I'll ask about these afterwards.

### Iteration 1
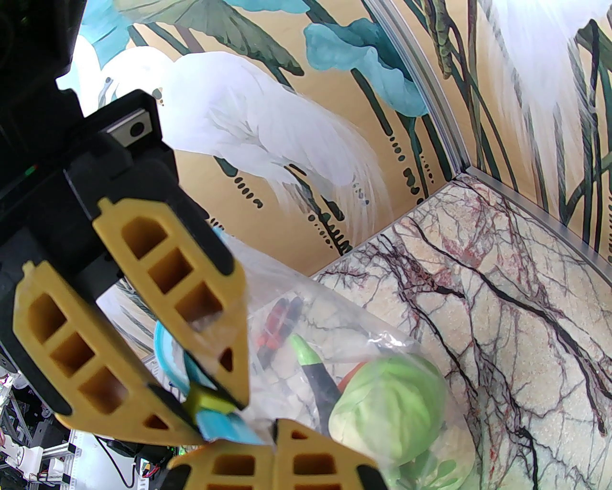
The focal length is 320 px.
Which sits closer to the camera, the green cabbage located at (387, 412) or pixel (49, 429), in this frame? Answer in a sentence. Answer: In the comparison between the green cabbage located at (387, 412) and pixel (49, 429), the closer to the camera is the green cabbage located at (387, 412).
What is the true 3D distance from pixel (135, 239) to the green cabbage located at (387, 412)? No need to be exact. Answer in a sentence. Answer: The direct distance between pixel (135, 239) and the green cabbage located at (387, 412) works out to 19 cm.
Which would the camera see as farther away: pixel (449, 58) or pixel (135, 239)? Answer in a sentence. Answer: Between pixel (135, 239) and pixel (449, 58), the one that lies farther from the camera is pixel (449, 58).
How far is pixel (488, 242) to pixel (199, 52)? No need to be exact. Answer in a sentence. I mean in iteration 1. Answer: Pixel (488, 242) and pixel (199, 52) are 54 cm apart.

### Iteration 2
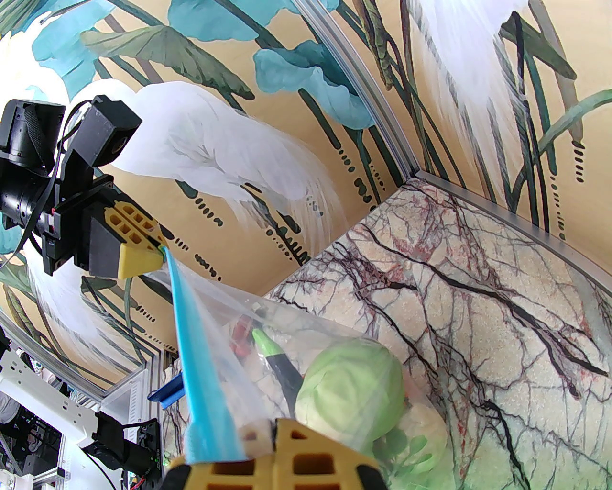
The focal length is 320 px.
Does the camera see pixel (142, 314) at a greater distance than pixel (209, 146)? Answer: Yes
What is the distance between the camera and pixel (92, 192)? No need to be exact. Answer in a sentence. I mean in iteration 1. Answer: The depth of pixel (92, 192) is 8 cm.
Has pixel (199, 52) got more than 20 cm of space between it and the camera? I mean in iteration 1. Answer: Yes
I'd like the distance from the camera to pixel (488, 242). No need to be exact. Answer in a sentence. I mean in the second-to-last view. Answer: Measured from the camera, pixel (488, 242) is 40 cm away.
